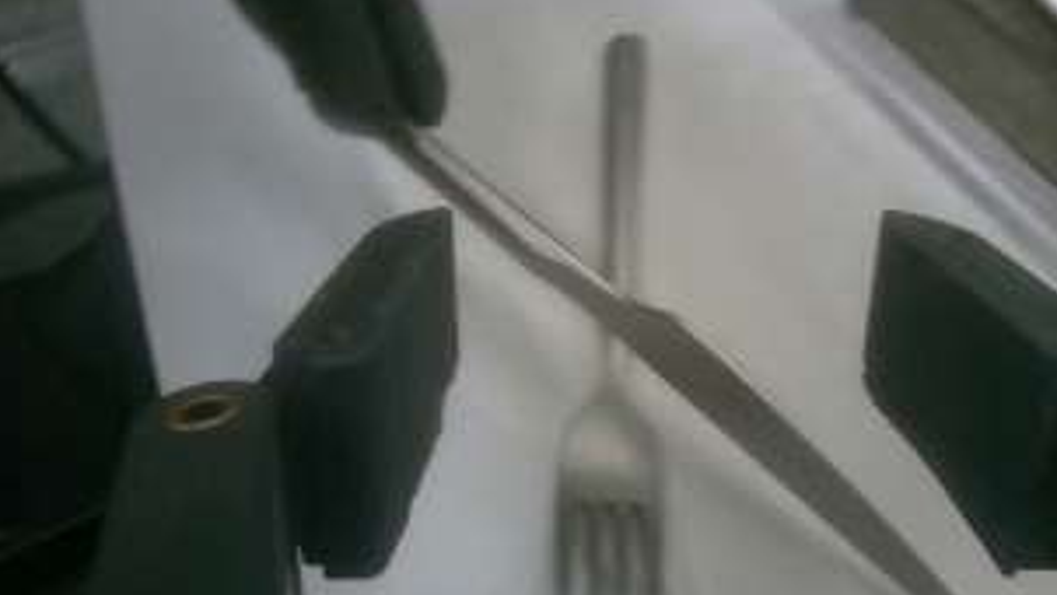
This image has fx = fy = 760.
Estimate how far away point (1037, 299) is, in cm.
7.4
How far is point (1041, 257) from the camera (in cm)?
21.5
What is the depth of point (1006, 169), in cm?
23.4
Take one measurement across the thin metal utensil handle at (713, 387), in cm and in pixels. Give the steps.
True size ≈ 15.8 cm
Opposite edges: (408, 127), (943, 584)
Apparent size = √((943 − 408)² + (584 − 127)²) = 704 px
